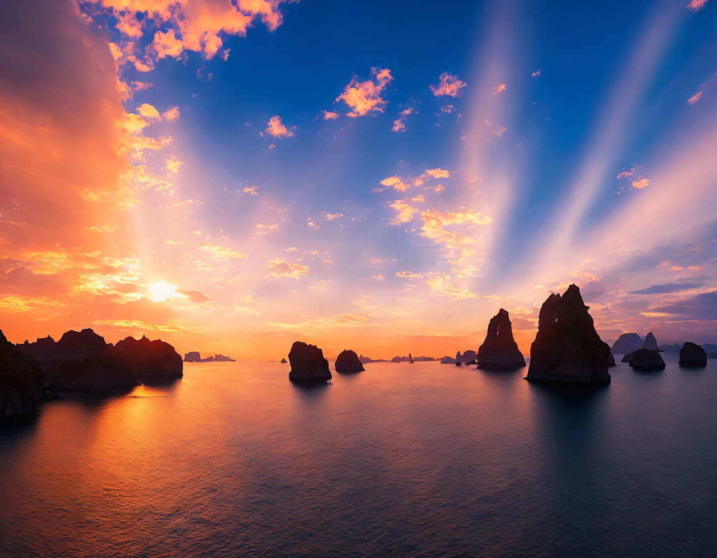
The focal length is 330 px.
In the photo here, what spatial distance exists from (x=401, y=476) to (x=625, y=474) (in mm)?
25505

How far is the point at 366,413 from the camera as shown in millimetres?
78688

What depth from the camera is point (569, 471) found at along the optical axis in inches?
1547

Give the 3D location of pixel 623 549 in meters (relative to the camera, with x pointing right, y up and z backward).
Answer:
(19.49, -19.85, -24.20)

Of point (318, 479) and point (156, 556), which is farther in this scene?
point (318, 479)

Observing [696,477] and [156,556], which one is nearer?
[156,556]

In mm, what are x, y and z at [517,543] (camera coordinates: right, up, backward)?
(11997, -19979, -24875)

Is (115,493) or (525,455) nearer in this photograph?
(115,493)

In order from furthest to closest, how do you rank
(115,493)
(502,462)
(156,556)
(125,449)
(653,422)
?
1. (653,422)
2. (125,449)
3. (502,462)
4. (115,493)
5. (156,556)

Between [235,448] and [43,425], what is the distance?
144 ft

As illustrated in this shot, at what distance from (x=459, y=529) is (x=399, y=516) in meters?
5.18

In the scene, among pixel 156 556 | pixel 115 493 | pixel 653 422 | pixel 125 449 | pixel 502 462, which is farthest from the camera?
pixel 653 422

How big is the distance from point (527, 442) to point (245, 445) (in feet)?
145

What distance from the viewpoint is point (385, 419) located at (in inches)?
2820

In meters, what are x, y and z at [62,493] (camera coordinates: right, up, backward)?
(-30.46, -22.07, -33.94)

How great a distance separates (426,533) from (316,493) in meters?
12.5

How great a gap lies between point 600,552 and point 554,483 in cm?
1252

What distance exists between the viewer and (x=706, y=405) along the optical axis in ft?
260

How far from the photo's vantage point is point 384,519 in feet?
93.9

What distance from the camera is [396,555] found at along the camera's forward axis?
23.6m

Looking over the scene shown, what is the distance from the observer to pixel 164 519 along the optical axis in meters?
29.2

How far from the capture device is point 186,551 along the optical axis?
2452cm

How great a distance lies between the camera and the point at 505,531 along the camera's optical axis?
26.5 meters
